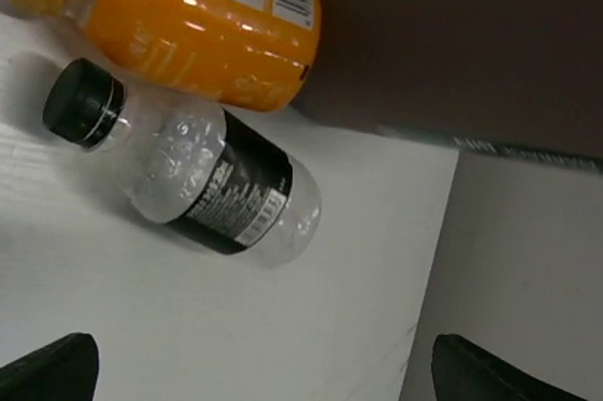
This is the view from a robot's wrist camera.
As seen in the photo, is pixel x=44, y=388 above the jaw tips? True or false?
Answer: False.
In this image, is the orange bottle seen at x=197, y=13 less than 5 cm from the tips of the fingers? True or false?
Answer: False.
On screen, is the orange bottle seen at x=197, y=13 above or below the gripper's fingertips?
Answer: Above.
